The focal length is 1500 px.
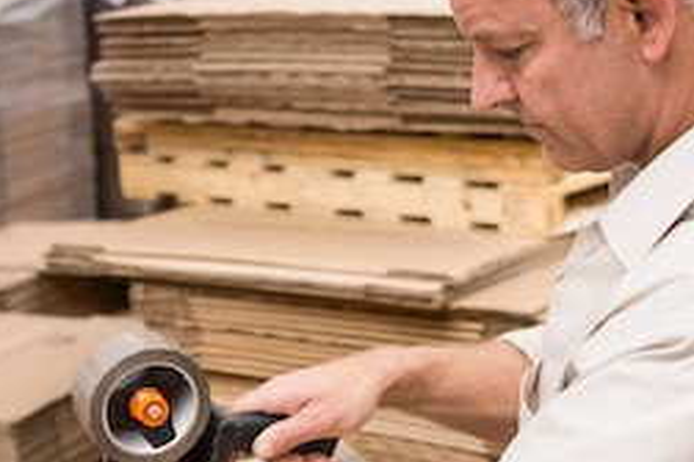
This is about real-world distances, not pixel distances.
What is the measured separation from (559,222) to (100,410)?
1979 mm

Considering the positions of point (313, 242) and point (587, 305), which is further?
point (313, 242)

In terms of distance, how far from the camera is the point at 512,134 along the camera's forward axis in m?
3.57

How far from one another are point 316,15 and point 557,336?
2.05 metres

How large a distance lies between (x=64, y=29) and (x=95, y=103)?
1.12ft

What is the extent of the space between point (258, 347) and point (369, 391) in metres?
1.53

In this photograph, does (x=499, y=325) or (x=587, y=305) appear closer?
(x=587, y=305)

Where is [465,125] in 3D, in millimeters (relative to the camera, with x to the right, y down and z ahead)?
(280, -245, 3553)

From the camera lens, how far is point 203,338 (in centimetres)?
364

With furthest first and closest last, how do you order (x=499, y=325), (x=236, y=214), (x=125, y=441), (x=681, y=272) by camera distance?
(x=236, y=214) > (x=499, y=325) > (x=125, y=441) > (x=681, y=272)

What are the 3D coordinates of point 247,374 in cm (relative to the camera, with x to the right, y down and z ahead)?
(-24, 35, 362)

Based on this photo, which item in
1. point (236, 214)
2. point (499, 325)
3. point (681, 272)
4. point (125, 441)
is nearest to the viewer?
point (681, 272)

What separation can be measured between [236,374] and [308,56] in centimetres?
79

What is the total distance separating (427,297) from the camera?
318cm

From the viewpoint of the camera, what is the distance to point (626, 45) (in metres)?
1.61

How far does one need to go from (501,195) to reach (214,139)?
873 millimetres

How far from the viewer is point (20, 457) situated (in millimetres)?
3419

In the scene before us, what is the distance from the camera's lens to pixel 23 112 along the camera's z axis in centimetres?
549

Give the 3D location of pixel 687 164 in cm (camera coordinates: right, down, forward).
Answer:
(36, -7, 161)

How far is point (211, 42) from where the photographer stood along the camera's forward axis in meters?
3.84

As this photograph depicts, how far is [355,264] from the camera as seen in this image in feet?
11.1

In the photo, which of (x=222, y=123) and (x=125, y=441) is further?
(x=222, y=123)

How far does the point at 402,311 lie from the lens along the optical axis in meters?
3.38
